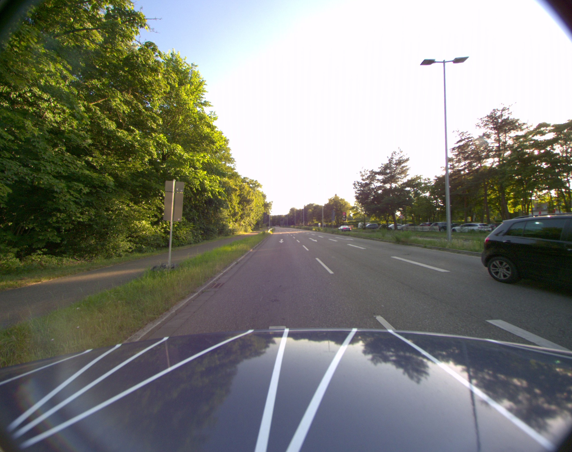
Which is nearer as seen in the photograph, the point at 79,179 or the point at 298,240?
the point at 79,179

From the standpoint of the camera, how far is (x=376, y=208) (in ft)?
117

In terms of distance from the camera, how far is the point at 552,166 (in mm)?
27450

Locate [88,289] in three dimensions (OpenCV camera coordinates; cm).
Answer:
(-520, 161, 526)

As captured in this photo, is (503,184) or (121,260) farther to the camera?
(503,184)

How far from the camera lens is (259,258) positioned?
35.0 feet

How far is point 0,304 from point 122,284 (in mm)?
2004

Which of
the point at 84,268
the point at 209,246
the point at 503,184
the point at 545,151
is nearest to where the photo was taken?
the point at 84,268

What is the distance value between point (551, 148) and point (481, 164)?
12.0m

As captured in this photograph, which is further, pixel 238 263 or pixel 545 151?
pixel 545 151

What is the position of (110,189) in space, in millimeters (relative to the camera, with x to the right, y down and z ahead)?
(-7435, -1644, 8437)

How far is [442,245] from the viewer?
10.3 metres

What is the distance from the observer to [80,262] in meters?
8.25

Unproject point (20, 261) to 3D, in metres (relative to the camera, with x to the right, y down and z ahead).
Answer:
(-9.53, 1.20, 7.17)

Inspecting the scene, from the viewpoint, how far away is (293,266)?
8.16m

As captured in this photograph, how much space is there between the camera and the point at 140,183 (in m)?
10.2

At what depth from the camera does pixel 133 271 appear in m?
7.31

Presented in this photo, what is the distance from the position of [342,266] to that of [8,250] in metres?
11.9

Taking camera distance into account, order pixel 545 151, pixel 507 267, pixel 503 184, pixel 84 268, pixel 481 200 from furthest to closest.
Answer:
pixel 481 200 → pixel 503 184 → pixel 545 151 → pixel 84 268 → pixel 507 267

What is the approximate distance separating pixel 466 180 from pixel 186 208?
4537 cm

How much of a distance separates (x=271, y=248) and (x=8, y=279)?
11.5 meters

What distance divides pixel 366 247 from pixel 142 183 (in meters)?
13.6

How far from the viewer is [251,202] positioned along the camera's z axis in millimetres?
36816
